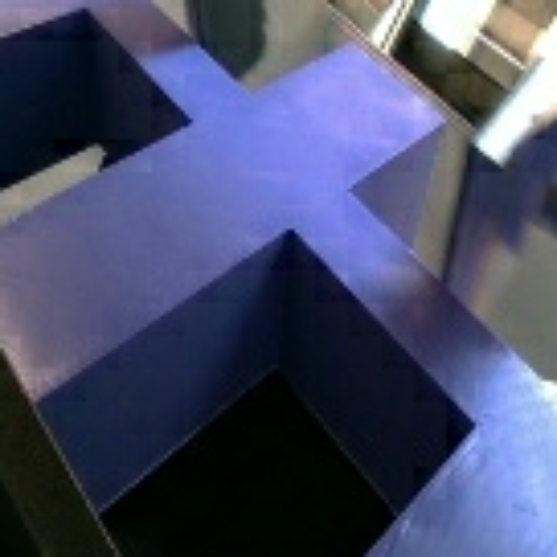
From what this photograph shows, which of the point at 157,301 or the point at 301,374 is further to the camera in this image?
the point at 301,374

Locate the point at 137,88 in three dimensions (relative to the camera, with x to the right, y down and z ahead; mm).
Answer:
(-44, -44, 201)

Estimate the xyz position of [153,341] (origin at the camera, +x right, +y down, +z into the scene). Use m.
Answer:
(-0.028, 0.011, 0.143)

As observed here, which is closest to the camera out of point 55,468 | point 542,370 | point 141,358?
point 55,468

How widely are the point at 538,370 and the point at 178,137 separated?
0.422 metres

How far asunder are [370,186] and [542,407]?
0.065 meters

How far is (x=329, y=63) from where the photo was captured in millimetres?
210

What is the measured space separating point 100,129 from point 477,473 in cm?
15.9

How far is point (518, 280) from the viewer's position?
21.25 inches

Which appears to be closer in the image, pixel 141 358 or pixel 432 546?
pixel 432 546

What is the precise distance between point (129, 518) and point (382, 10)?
281.2 cm

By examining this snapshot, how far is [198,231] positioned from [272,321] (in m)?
0.030

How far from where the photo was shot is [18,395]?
8.0cm

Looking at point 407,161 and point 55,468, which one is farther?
point 407,161

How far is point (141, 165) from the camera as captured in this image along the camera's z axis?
17.0 cm

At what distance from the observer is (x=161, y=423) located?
13.7cm

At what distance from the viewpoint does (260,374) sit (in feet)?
0.602

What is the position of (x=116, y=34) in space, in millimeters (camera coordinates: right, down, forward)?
(-51, -58, 205)

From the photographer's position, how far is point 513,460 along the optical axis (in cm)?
12.9

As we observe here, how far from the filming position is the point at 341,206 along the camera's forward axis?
16.9 centimetres

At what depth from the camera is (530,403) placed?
138 mm

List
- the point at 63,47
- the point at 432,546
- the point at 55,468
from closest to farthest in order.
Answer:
the point at 55,468
the point at 432,546
the point at 63,47

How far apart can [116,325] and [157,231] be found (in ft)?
0.080
